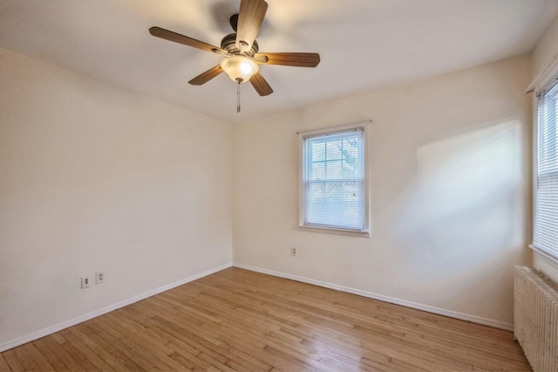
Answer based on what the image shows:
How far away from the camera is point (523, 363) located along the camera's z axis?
1756mm

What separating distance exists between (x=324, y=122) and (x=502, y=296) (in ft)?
8.44

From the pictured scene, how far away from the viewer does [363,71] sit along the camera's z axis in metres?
2.38

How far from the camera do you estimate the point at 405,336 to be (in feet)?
6.86

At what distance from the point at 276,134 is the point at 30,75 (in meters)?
2.68

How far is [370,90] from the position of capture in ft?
9.36

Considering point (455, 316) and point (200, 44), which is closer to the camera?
point (200, 44)

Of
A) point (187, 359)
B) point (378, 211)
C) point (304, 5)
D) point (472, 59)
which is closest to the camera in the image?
point (304, 5)

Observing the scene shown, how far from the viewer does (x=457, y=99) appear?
2402 millimetres

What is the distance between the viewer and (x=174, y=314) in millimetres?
2494

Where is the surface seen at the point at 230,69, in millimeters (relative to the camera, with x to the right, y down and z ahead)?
(-353, -849, 1738)

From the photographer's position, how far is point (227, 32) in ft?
5.93

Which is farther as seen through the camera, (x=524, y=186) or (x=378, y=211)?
(x=378, y=211)

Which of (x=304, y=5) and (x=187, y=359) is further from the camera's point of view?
(x=187, y=359)

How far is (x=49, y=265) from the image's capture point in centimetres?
220

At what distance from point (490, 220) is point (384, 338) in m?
1.48

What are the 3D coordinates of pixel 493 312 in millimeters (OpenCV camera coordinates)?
(2007, 1176, 2227)

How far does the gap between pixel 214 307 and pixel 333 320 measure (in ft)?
4.22

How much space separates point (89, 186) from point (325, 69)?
2.68 meters

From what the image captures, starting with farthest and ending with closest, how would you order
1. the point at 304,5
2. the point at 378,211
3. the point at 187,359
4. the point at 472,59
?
the point at 378,211 → the point at 472,59 → the point at 187,359 → the point at 304,5

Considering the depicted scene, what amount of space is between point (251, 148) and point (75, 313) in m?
2.90

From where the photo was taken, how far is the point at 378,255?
282cm

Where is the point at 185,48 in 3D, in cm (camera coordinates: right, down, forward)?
(-78, -114, 198)
